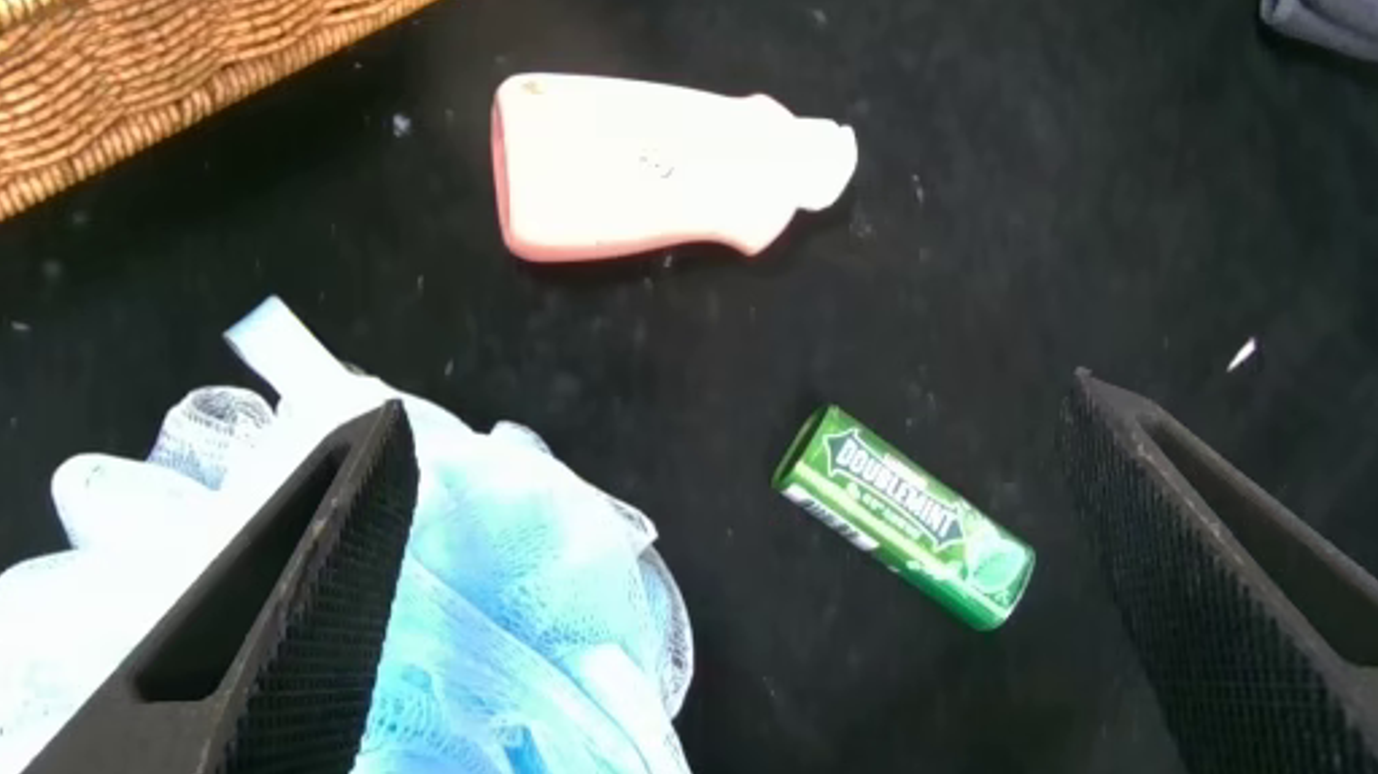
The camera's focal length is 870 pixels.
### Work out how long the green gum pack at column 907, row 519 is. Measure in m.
0.083 m

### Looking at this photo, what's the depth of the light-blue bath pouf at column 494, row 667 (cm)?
13.4 cm

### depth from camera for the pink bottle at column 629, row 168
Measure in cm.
24.9 cm

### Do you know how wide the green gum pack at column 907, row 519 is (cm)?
3.0 cm

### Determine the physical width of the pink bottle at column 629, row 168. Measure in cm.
4.7 cm

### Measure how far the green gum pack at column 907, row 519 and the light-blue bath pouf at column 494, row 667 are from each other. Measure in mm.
159 mm

